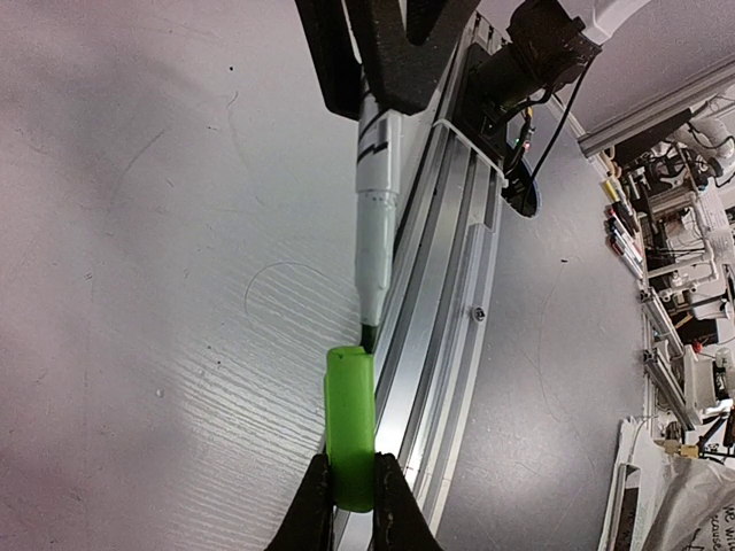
From where the camera is, is the green marker cap at (x=349, y=423) the more distant one compared to point (x=609, y=56)?
Answer:
no
For point (x=350, y=289) and the white marker at (x=374, y=217), whose distance to the camera is larger?
Answer:
point (x=350, y=289)
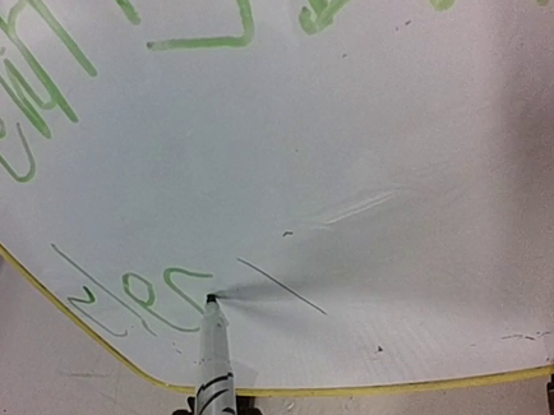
From where the camera is, is point (x=199, y=317) the more distant one compared to point (x=497, y=222)?
Answer:
yes
